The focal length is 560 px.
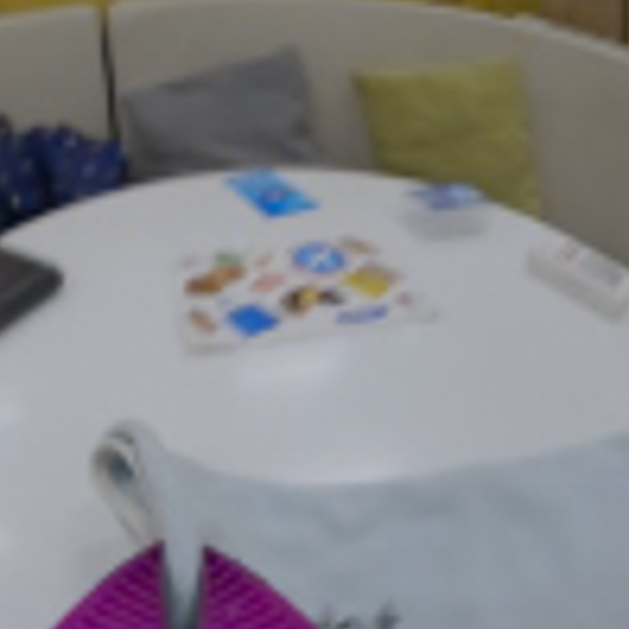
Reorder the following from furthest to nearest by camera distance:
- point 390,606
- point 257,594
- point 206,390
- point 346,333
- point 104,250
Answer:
point 104,250, point 346,333, point 206,390, point 390,606, point 257,594

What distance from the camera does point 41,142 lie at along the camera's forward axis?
0.997 m

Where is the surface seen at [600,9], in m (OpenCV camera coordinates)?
(4.418, -4.283, 6.188)

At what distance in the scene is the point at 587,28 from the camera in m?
6.453

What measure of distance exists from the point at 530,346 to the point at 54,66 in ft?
3.736

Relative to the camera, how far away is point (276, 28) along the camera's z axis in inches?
46.62

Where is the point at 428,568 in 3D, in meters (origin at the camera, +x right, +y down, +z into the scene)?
(0.066, 0.130, 0.268)

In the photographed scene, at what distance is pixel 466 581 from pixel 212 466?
0.541 ft

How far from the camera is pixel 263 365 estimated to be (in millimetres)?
406

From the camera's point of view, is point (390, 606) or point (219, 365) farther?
point (219, 365)

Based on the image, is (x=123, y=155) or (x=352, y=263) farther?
(x=123, y=155)

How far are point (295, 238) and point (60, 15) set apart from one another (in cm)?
91.0

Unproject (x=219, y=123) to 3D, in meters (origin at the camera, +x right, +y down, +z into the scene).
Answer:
(-0.185, -0.402, 1.110)

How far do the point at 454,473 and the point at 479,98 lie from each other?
1.067 m

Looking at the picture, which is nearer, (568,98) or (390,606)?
(390,606)

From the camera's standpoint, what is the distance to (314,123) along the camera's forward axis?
129.3 cm

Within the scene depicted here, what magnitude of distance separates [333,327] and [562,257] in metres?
0.277

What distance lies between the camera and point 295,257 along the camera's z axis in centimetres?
54.2

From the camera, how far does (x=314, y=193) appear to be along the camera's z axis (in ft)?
2.198

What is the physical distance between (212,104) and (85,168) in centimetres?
30.1

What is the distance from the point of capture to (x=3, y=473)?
0.972ft

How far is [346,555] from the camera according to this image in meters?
0.274

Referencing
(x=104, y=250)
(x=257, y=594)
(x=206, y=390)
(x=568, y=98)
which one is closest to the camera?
(x=257, y=594)
